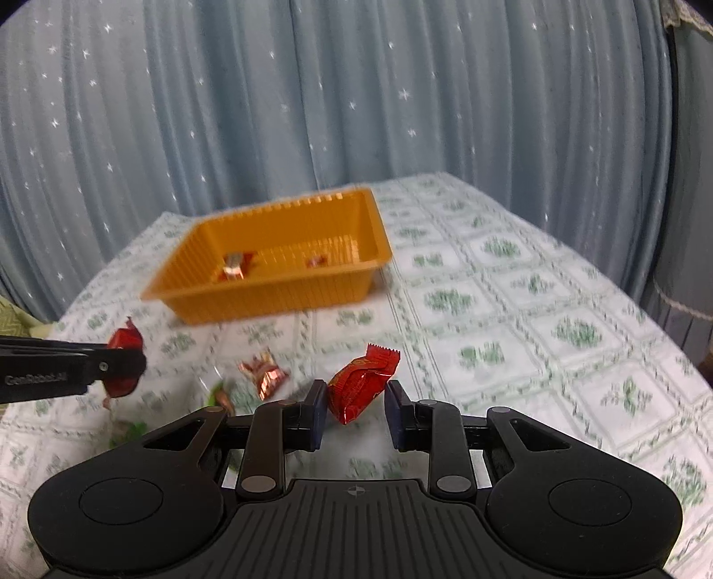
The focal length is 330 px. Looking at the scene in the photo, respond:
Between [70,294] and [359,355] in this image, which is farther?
[70,294]

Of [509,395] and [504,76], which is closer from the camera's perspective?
[509,395]

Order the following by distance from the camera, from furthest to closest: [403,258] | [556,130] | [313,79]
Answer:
[556,130], [313,79], [403,258]

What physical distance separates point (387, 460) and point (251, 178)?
0.831 metres

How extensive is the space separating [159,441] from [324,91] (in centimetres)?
82.1

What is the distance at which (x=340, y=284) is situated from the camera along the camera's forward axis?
0.332 meters

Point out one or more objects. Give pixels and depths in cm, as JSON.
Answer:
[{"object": "green-edged packet", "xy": [220, 396], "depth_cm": 24.5}, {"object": "small orange-red snack packet", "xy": [361, 384], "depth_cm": 14.2}]

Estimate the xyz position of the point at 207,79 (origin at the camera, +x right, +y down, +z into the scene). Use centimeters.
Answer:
(-37.8, -58.3, 63.8)

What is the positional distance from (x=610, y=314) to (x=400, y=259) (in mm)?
266

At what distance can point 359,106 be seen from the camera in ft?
2.434

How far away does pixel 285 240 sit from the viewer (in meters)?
0.486

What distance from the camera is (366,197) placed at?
1.426ft

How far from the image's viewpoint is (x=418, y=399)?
243mm

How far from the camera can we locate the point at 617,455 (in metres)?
0.158

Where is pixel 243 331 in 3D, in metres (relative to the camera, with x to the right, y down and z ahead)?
(-0.122, 0.025, 0.349)

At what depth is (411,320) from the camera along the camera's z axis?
32.2cm

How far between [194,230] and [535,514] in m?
0.512

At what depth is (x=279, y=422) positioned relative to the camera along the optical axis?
3.24 inches
